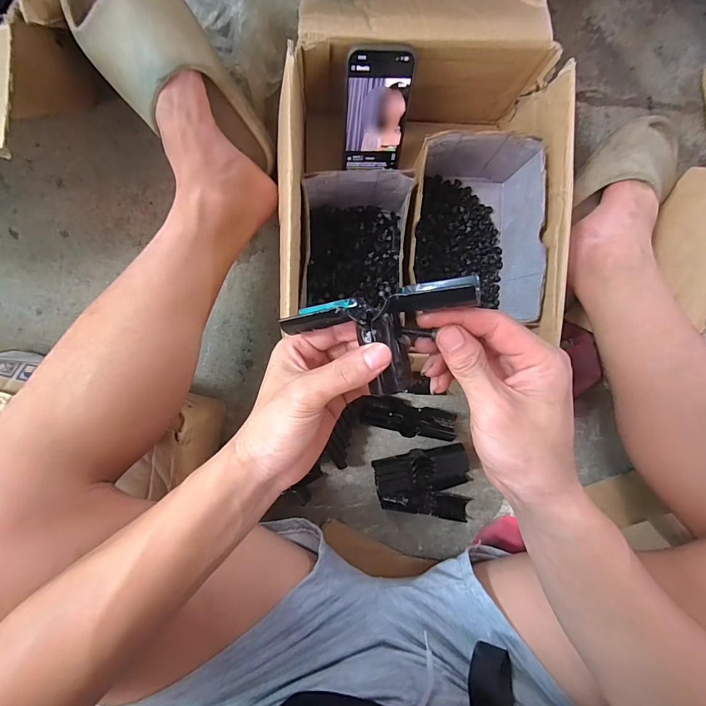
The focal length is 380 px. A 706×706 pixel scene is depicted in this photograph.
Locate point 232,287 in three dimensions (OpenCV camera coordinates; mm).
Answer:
(-161, -87, 503)

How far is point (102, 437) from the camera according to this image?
31.1 cm

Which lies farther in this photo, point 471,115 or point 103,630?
point 471,115

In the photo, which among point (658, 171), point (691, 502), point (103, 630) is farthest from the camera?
point (658, 171)

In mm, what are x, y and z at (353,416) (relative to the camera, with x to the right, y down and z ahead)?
(0, 86, 510)

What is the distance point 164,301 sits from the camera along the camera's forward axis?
359 millimetres

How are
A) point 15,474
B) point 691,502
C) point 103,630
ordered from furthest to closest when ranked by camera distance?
point 691,502 → point 15,474 → point 103,630

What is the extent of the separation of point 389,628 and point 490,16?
2.105 feet

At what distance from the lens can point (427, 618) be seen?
16.06 inches

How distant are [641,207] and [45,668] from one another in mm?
660

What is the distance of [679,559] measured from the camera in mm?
347

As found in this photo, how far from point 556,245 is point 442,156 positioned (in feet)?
0.56

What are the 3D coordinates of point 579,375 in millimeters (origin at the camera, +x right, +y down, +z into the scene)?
(317, 32, 525)

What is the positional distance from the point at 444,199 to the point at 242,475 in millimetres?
427

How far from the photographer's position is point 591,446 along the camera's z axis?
567mm

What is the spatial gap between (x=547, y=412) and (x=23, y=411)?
0.39m

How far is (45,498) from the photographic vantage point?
0.922 ft

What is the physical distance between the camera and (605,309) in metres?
0.43

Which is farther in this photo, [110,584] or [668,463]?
[668,463]

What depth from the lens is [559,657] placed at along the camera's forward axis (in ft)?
1.19

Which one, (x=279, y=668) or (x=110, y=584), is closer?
(x=110, y=584)

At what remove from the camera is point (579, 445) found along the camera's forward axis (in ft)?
1.88

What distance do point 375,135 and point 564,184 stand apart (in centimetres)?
22.0
